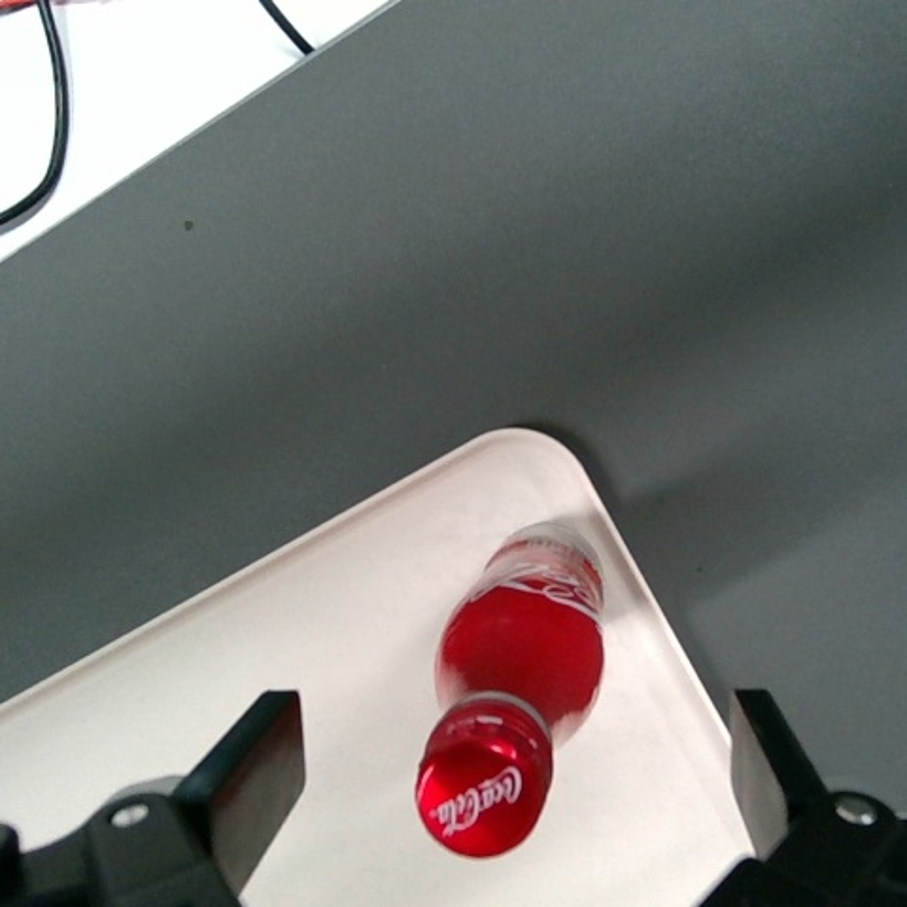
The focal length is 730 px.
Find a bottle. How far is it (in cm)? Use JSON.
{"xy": [518, 652], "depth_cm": 19.7}
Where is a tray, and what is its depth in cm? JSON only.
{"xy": [333, 618], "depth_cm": 32.7}
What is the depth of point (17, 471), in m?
0.328
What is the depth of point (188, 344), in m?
0.323
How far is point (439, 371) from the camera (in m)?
0.321
